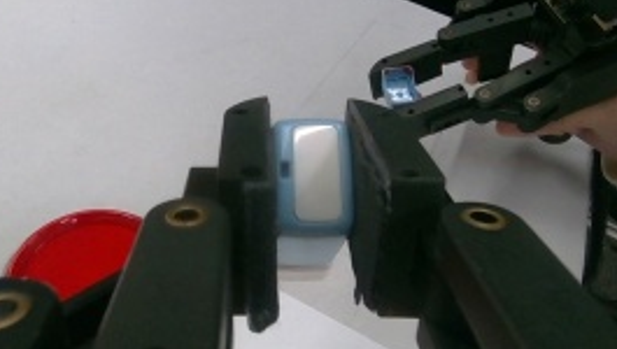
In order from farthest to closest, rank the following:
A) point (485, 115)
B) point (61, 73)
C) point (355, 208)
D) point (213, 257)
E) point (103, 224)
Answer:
point (61, 73), point (485, 115), point (103, 224), point (355, 208), point (213, 257)

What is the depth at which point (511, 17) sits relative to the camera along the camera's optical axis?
0.895 ft

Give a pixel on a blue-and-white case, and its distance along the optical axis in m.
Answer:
(310,182), 0.104 m

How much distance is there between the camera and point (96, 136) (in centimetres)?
29.1

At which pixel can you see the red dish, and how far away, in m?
(71,252), 0.224 m

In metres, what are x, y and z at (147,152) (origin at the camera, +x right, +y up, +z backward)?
(-0.095, 0.013, -0.291)

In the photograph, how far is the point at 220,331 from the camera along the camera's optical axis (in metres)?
0.06

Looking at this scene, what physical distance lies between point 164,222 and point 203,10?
363mm

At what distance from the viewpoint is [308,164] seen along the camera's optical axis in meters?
0.10

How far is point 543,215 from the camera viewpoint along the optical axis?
334 mm

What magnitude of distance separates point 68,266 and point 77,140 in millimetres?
93

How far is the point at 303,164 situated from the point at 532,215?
0.27 meters

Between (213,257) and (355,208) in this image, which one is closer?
(213,257)

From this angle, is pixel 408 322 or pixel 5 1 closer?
pixel 408 322

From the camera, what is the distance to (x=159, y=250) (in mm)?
69

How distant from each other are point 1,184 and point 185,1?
222mm

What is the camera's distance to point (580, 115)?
0.27 meters

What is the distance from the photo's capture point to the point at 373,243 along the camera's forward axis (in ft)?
0.30

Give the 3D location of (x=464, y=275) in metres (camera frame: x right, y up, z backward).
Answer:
(0.021, -0.014, -0.071)
